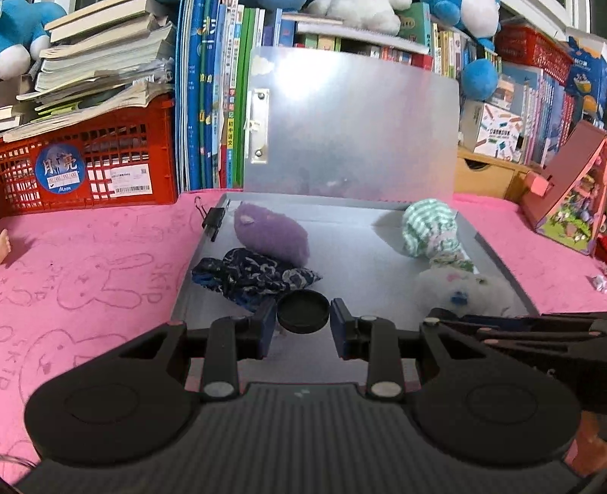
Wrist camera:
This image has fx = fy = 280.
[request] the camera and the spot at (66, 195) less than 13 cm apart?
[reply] No
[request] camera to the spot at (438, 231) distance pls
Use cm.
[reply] The depth is 26.9 cm.
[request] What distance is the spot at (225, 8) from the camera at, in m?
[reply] 0.252 m, roughly.
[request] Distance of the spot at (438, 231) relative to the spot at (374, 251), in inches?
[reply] I get 2.8 in.
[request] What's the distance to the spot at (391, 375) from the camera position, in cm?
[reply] 6.5 cm, roughly.
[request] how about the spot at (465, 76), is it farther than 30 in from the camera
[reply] No
